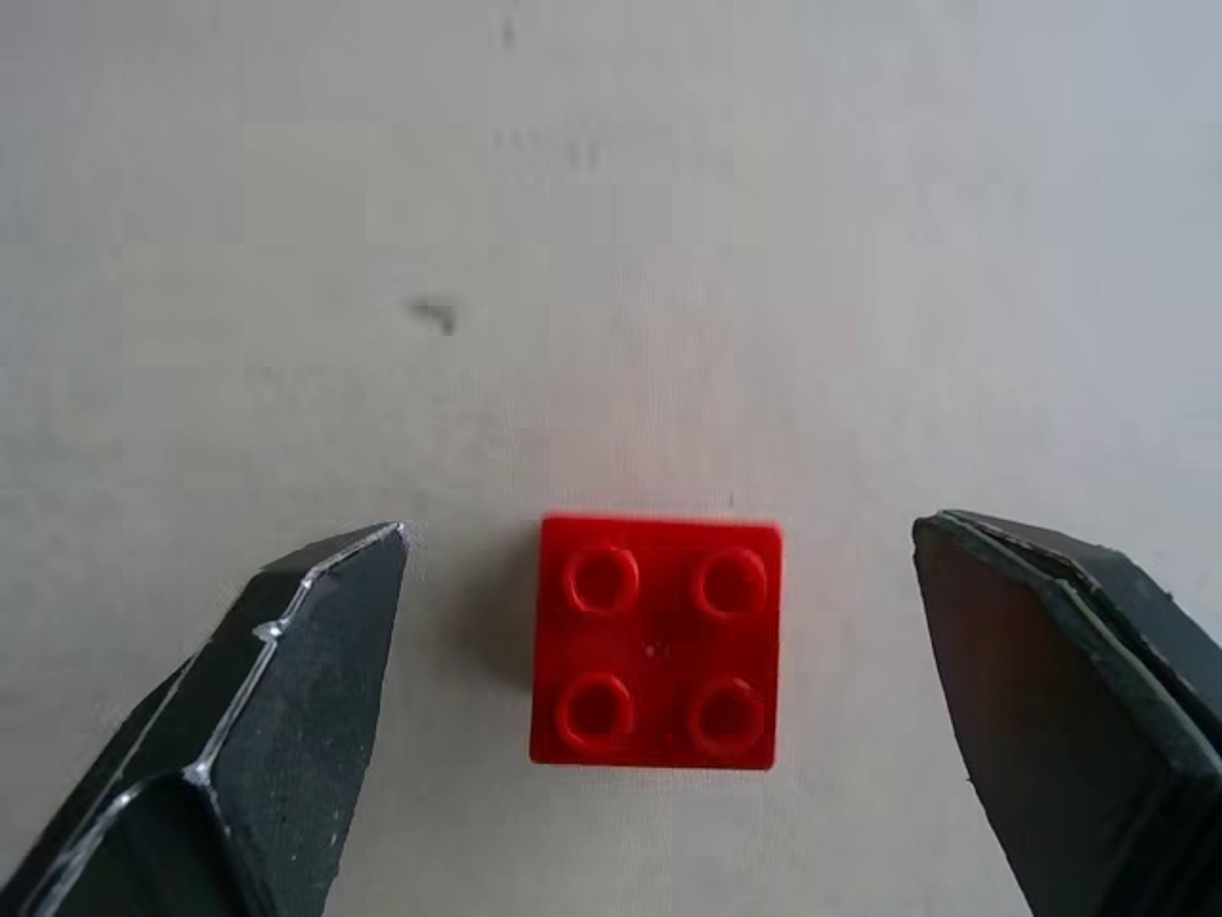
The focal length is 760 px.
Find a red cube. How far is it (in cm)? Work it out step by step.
Pixel: (659, 640)
Edge pixels: (652, 766), (660, 520)
Size in the image = √((660 − 652)² + (766 − 520)²) = 246 px
Physical size ≈ 3.0 cm
Depth = focal length × physical size ÷ size in the image = 760 × 3.0 ÷ 246 = 9.3 cm
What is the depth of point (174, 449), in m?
0.118
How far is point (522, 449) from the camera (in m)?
0.121
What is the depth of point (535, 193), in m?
0.126
